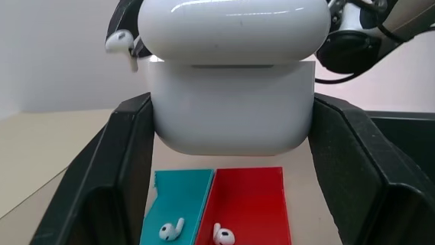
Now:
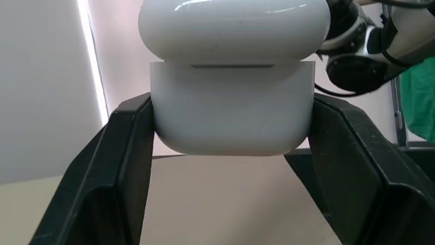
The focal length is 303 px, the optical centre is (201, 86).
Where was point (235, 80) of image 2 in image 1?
moved
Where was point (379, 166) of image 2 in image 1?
on the gripper
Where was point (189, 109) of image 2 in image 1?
moved
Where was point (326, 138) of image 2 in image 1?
on the gripper
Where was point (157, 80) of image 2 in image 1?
moved
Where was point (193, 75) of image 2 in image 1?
moved
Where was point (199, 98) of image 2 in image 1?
moved
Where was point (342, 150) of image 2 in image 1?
on the gripper
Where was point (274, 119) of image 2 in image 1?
moved
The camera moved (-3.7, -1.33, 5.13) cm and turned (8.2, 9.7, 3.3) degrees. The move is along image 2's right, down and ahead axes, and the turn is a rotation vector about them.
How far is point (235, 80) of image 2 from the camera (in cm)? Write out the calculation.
Match in image 1: it moved, so can't triangulate
Depth by eye ≈ 8.6 cm
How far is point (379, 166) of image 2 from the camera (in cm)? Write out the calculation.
Match in image 1: it moves with the camera, so can't triangulate
Depth by eye ≈ 6.1 cm
